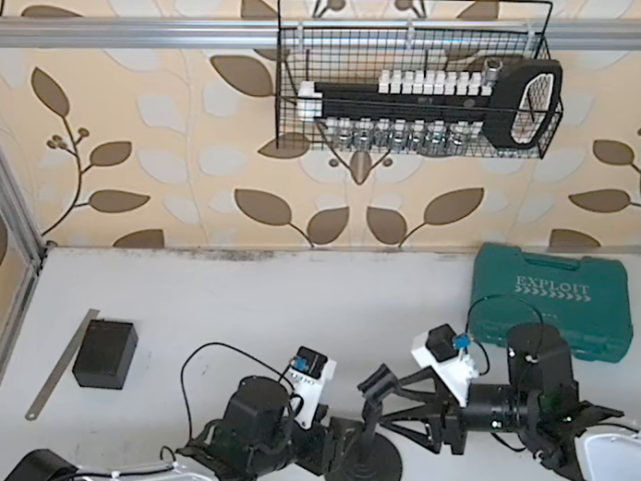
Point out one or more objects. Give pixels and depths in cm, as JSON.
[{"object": "small black box", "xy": [104, 360], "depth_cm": 102.8}, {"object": "socket set rail black", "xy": [401, 110], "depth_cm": 85.6}]
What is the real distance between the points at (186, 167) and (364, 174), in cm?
29.6
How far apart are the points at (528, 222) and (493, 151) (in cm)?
34.1
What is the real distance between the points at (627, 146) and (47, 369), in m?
0.996
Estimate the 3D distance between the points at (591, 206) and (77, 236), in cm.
92.2
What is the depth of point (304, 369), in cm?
80.8
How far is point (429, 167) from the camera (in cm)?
113.3
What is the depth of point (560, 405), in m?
0.730
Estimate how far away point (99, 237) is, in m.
1.238
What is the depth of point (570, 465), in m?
0.681
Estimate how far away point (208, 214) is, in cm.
120.7
